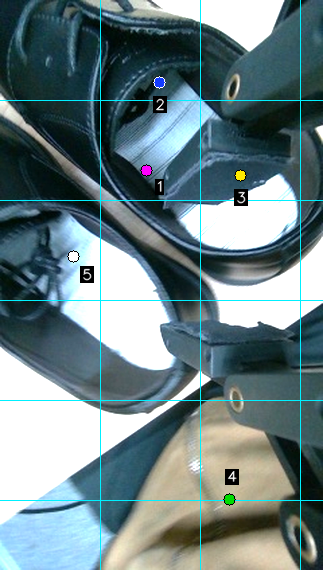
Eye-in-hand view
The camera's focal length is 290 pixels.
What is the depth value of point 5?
21.8 centimetres
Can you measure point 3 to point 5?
16.4 centimetres
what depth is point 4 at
24.1 centimetres
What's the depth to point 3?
8.0 centimetres
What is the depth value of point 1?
20.3 centimetres
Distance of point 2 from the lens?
19.5 centimetres
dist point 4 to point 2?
32.3 centimetres
